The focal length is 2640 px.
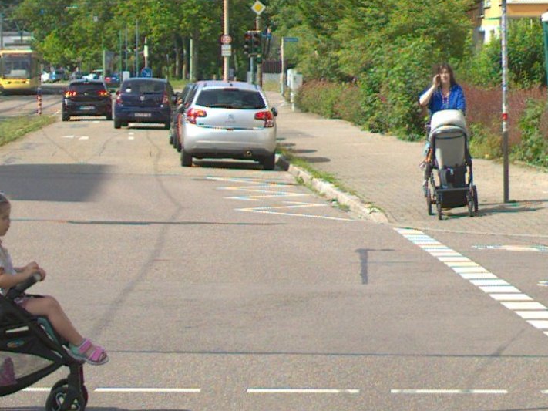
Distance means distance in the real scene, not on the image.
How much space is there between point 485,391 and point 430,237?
13141 millimetres

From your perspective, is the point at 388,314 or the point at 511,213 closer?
the point at 388,314

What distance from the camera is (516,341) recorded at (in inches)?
585

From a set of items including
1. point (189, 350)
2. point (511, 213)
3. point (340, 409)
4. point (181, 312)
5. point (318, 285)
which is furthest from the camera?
point (511, 213)

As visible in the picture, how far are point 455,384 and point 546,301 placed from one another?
193 inches

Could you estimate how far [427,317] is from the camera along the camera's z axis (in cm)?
1650

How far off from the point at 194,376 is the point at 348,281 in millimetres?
6668

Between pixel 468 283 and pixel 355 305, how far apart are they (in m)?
2.28

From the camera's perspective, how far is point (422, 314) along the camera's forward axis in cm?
1673

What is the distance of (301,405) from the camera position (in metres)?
11.9

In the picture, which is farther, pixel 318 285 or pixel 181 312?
pixel 318 285

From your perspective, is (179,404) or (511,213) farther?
(511,213)

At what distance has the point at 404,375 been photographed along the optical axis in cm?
1328

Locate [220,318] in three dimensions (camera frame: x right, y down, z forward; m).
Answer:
(-0.33, 0.69, 16.43)

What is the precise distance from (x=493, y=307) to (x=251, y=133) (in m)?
29.6

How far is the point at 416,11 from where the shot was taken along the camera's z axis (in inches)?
2955

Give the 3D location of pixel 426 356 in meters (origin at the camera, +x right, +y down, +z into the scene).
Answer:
(0.81, 0.80, 14.07)

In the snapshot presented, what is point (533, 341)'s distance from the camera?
48.6 feet

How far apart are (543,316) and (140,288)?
3.45 m

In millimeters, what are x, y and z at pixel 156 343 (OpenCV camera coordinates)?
(-652, 759, 14730)

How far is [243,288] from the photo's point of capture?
1884 cm

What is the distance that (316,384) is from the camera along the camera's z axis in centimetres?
1289

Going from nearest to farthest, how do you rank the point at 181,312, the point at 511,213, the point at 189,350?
the point at 189,350, the point at 181,312, the point at 511,213
